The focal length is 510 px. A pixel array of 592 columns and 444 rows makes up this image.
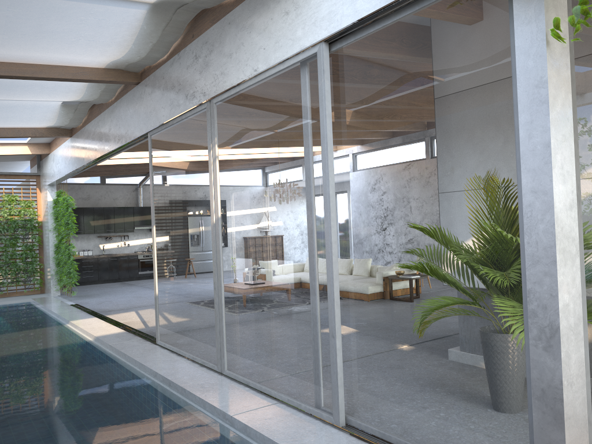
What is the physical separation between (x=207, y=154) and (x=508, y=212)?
3.36 meters

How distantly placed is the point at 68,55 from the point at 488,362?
17.9 feet

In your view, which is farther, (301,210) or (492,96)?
(301,210)

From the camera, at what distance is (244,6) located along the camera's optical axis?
177 inches

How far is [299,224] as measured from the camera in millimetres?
3936

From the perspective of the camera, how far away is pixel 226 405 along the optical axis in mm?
4177

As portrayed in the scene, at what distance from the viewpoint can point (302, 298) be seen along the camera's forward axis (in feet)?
12.9

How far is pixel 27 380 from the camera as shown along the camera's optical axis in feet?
17.6

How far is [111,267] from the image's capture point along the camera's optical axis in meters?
15.4

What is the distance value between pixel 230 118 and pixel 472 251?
2799mm

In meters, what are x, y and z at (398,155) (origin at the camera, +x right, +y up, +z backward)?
(0.64, 0.42, -3.20)

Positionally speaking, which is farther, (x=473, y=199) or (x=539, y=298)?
(x=473, y=199)

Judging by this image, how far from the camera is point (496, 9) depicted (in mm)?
2614

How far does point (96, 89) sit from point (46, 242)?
6887mm

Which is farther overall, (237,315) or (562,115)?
(237,315)

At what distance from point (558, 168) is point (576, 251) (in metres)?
0.41

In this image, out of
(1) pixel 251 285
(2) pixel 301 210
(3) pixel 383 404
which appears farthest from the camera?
(1) pixel 251 285

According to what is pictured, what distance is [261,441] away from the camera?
3.58 meters

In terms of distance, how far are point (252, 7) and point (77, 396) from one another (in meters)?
3.86

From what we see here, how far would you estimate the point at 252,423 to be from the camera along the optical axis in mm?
3766

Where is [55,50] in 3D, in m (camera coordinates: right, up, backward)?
(-2.60, 1.86, -5.54)

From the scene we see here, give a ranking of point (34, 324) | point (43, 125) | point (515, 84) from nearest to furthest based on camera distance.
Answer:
point (515, 84)
point (34, 324)
point (43, 125)

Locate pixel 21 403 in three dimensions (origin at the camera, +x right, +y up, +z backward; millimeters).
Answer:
(-2478, -1643, -4632)
